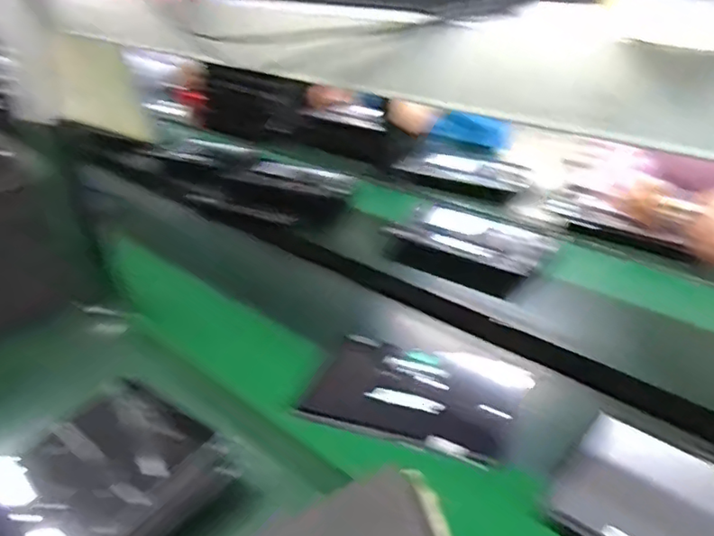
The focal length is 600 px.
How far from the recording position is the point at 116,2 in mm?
758

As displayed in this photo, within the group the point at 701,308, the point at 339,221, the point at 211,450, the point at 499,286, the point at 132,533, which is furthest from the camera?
the point at 339,221

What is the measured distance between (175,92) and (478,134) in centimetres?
111.2

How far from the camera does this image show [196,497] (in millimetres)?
565

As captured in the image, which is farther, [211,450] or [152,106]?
[152,106]

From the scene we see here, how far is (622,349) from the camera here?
94.8 centimetres

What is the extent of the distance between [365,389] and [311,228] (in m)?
0.596

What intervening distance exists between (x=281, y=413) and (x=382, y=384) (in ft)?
0.424

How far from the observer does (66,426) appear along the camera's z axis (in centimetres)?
64.6

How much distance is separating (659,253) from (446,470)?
0.615 m

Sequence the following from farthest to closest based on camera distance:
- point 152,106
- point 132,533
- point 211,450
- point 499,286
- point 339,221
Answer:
point 152,106
point 339,221
point 499,286
point 211,450
point 132,533

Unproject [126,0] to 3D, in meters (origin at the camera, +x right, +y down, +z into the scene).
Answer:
(-0.294, -0.342, 0.762)

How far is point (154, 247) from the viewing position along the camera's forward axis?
1.241 meters

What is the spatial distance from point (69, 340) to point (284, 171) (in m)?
0.556

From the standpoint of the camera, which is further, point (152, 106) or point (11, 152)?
point (152, 106)

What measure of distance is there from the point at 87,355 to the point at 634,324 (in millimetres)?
920

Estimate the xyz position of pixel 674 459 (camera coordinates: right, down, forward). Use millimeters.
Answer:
(316, 190, 593)

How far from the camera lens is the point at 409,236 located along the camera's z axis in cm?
106.0

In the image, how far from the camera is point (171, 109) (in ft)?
6.723

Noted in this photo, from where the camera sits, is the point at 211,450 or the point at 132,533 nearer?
the point at 132,533

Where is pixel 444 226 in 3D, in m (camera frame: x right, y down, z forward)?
(0.161, -0.075, 1.089)

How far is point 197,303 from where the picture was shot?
3.415 feet

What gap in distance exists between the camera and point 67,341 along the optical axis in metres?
1.041
